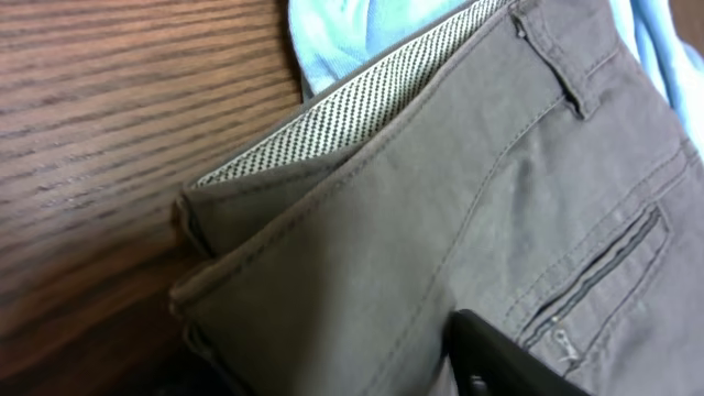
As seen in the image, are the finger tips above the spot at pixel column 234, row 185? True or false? false
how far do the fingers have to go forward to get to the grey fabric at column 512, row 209 about 0.037 m
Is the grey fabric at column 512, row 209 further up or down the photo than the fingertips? up
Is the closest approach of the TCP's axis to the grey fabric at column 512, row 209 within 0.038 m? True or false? false
